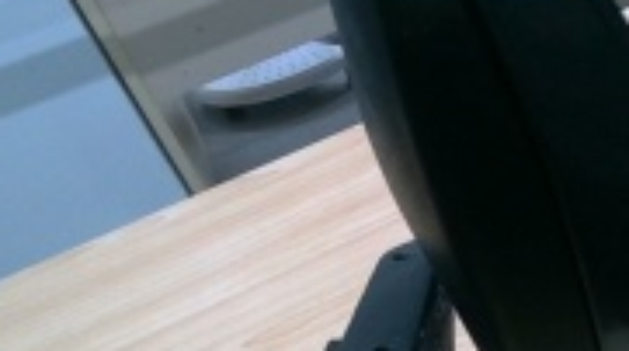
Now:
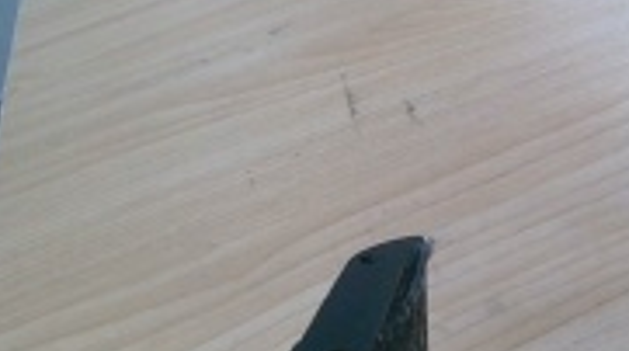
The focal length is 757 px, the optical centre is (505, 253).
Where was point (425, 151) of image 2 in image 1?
out of view
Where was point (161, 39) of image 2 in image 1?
out of view
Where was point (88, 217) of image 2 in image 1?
out of view
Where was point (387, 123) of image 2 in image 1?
out of view
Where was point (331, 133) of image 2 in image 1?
out of view
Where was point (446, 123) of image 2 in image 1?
out of view
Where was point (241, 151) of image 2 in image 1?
out of view
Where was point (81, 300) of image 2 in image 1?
out of view
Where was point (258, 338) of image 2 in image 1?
out of view
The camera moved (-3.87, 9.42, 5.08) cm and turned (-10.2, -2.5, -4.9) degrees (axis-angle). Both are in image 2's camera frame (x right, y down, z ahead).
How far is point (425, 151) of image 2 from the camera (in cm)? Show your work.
Same point in image 1: out of view, so can't triangulate
Depth by eye ≈ 26.7 cm
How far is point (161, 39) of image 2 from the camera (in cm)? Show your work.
Same point in image 1: out of view, so can't triangulate
Depth by eye ≈ 35.4 cm
